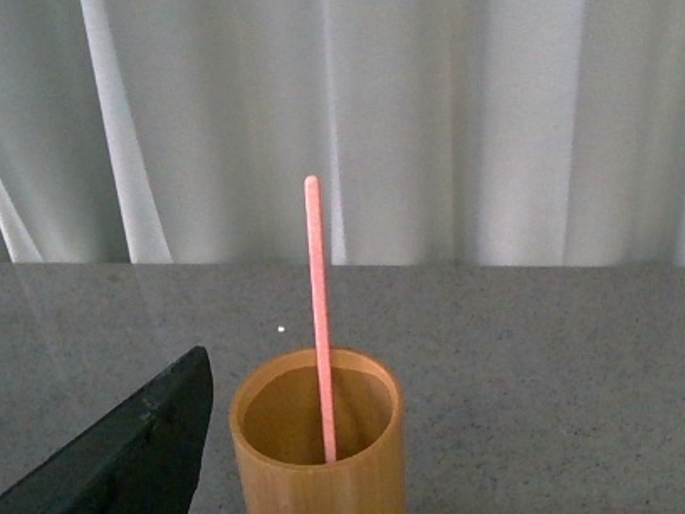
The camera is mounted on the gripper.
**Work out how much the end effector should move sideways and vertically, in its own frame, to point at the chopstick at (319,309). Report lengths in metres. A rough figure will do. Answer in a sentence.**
The alignment correction needed for the chopstick at (319,309) in the tool frame is 0.06 m to the left and 0.14 m down.

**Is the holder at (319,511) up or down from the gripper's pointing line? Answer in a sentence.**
For pointing at the holder at (319,511), the required vertical shift in gripper coordinates is down.

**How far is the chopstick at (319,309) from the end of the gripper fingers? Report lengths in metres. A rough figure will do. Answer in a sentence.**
The gap between the jaw tips and the chopstick at (319,309) is about 0.25 m.

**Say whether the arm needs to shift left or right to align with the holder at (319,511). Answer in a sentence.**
To reach the holder at (319,511), the hand has to go left.

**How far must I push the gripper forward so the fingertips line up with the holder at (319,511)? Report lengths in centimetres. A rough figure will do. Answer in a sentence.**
To be level with the holder at (319,511), the gripper must still advance 11 cm.

